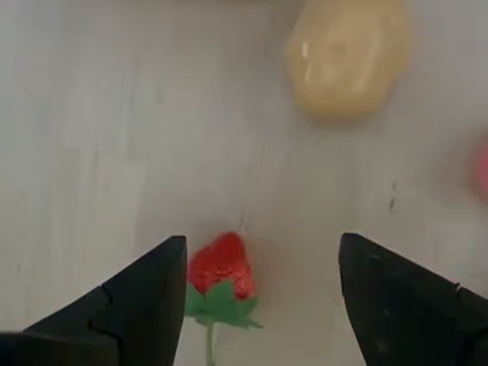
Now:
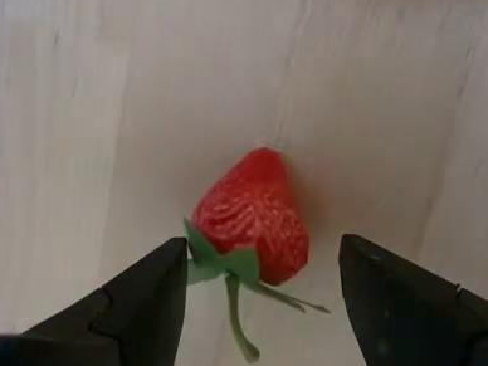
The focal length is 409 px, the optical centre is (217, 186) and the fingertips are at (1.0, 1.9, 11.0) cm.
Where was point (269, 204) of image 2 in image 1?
[235, 267]
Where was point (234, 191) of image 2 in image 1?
[211, 259]
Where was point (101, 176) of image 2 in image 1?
[122, 252]
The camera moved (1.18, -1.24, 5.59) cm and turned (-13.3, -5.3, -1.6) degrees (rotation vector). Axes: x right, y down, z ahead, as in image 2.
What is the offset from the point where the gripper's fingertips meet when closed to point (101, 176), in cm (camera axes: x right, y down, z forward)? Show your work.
Same point in image 1: (122, 252)
Lens distortion: small
Without the rotation = (122, 252) rotated by (13.3, 5.3, 1.6) degrees = (162, 154)
Shift in x = 162 − 101 = 61 px
Pixels from centre = 162 − 217 = -55 px
Depth = (focal length × move right − pixels from centre × move ahead) / shift = (409 × 1.18 − (-55) × 5.59) / 61 = (482.62 − (-307.45)) / 61 = 790.07 / 61 = 13.0 cm
Right of the camera = (x − centre x) × depth / focal length = (101 − 217) × 13.0 / 409 = -3.7 cm
Down from the camera = (y − centre y) × depth / focal length = (176 − 186) × 13.0 / 409 = -0.3 cm
Offset = (right, down, depth) − fingertips = (-3.7, -0.3, 13.0) − (1.0, 1.9, 11.0) = (-4.7, -2.2, 2.0) cm
Would closing now pinch that exact spot? no
